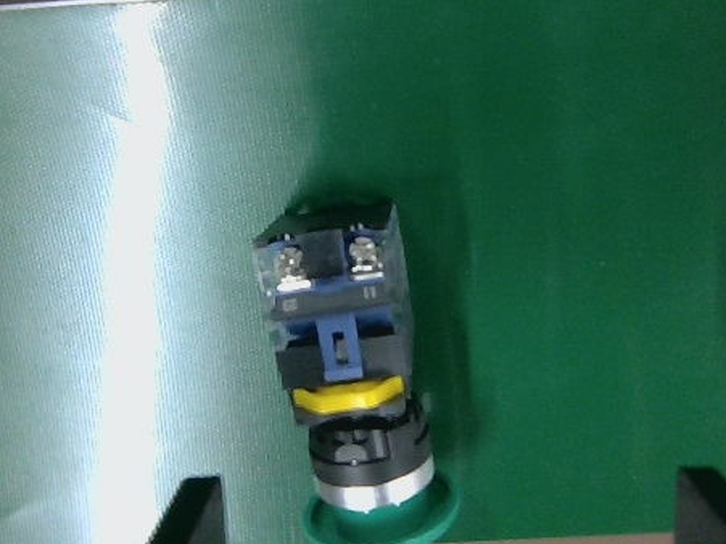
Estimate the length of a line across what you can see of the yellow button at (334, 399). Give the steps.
Actual size: about 2.4 cm
Endpoints: (295, 405), (402, 389)
Apparent size = sqrt((402 - 295)^2 + (405 - 389)^2) = 108 px
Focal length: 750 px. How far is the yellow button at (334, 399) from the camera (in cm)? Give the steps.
Depth = focal length * actual size / apparent size = 750 * 2.4 / 108 = 16.7 cm
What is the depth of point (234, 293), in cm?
18.9
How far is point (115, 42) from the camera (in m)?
0.17
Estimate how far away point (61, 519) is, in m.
0.21
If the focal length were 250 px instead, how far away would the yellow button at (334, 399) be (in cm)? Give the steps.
Depth = focal length * actual size / apparent size = 250 * 2.4 / 108 = 5.6 cm
